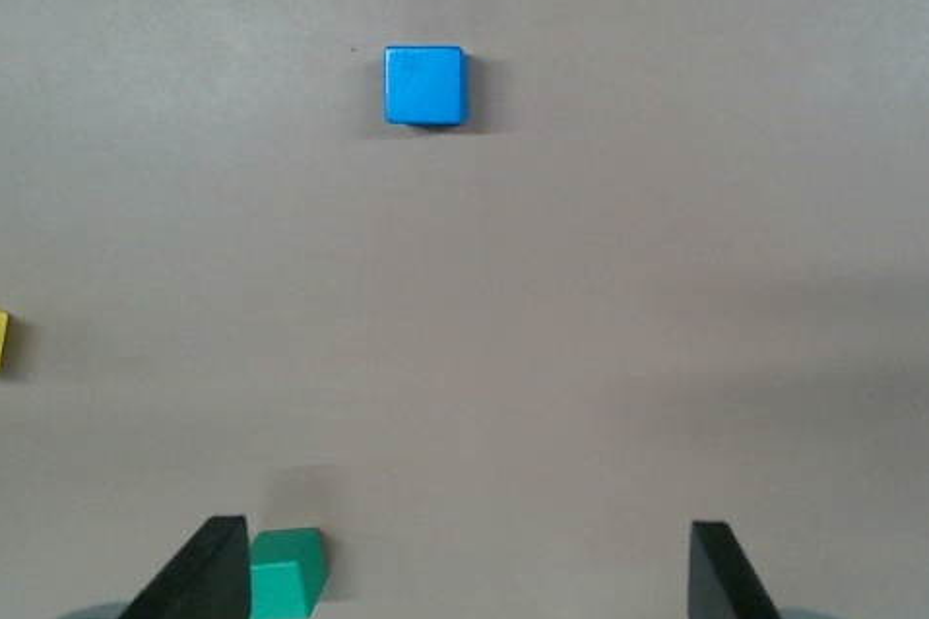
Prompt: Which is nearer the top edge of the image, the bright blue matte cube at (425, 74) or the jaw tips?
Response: the bright blue matte cube at (425, 74)

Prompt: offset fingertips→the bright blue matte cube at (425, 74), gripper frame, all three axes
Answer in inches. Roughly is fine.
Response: left 2, up 6, forward 13

